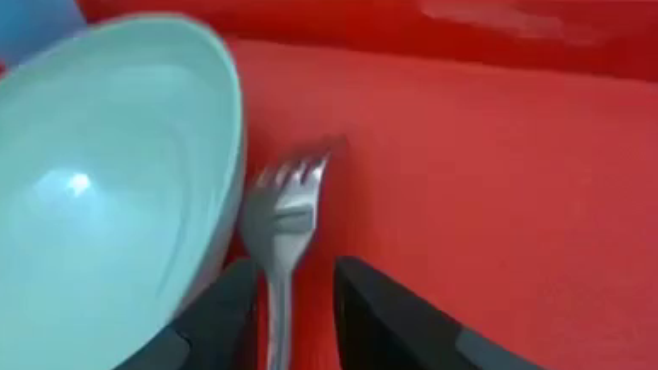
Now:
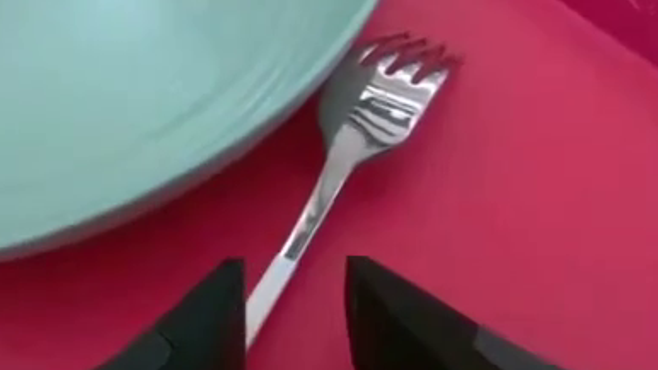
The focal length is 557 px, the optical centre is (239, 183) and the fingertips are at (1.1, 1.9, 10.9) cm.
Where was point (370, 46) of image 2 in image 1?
[264, 167]
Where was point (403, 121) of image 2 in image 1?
[315, 211]
